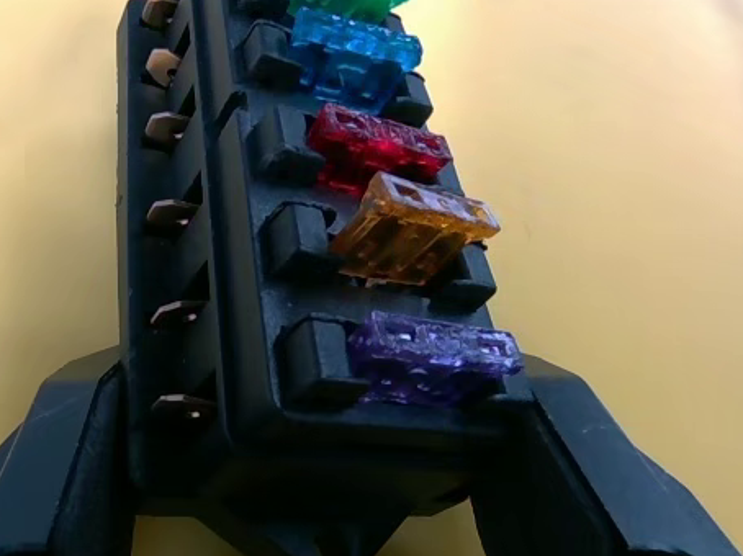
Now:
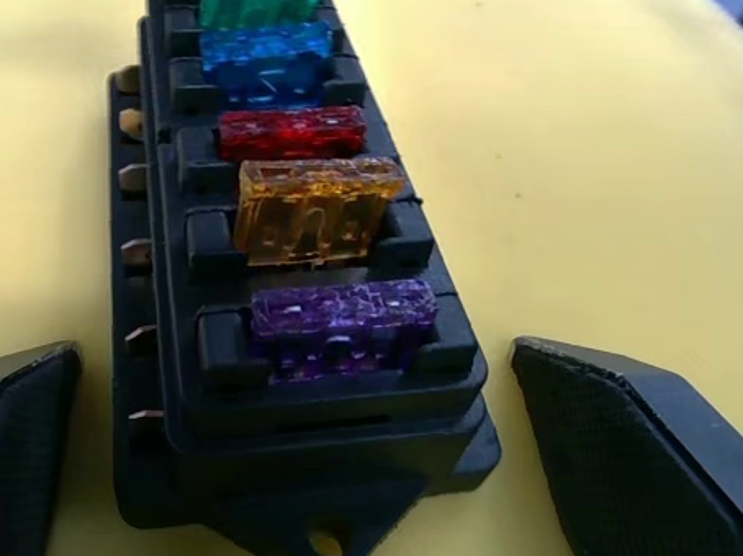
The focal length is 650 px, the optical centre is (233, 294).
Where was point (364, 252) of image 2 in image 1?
moved
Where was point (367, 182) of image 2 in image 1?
moved
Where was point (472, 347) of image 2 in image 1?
on the gripper
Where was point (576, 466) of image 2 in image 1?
on the gripper
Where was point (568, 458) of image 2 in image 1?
on the gripper
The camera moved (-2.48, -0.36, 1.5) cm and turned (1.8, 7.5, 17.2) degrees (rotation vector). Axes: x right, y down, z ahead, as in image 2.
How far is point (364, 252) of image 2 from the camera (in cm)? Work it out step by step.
Same point in image 1: it moved, so can't triangulate
Depth by eye ≈ 9.1 cm
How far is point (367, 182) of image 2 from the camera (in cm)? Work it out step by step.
Same point in image 1: it moved, so can't triangulate
Depth by eye ≈ 8.5 cm
